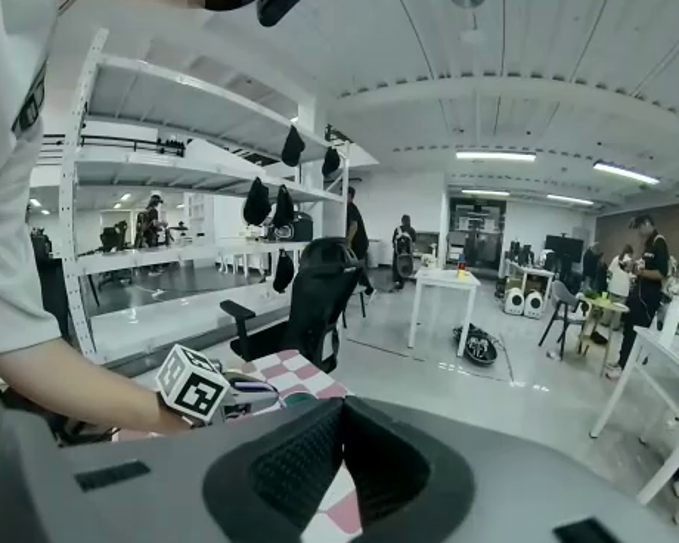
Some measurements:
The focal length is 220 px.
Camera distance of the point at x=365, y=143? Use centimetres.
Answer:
Around 345.8 centimetres.
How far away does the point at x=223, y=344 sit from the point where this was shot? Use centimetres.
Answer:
Approximately 181.4 centimetres.
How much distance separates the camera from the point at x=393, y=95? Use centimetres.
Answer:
About 218.8 centimetres.
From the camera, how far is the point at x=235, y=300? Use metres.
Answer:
It's 1.470 metres away.
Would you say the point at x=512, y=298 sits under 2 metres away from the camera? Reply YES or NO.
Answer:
NO
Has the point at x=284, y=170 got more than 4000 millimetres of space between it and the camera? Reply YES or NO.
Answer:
YES
